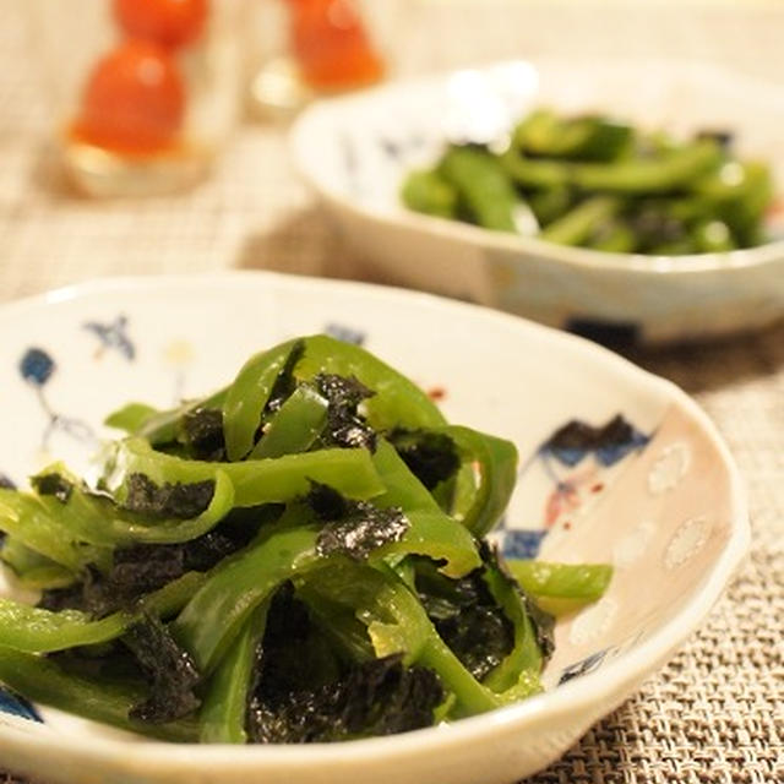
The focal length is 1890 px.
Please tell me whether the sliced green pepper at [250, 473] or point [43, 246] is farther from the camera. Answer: Point [43, 246], it's more distant.
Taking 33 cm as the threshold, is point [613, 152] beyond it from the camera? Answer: Yes.
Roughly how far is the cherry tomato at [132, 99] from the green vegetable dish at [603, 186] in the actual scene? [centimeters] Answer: Best guess: 13.0 cm.
